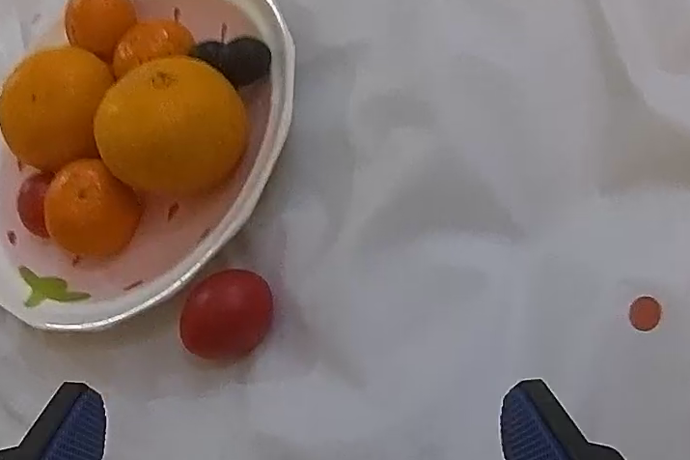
Q1. is the red cherry tomato near (227,314) over 0.72in wide
A1. Yes.

Q2. Can you tell how far the plate near (49,288) is from the camera, in inches? Digits only.
A2. 10.3

Q3. What's the z-distance of the red cherry tomato near (227,314) from the camera, in inches? Digits only.
A3. 8.4

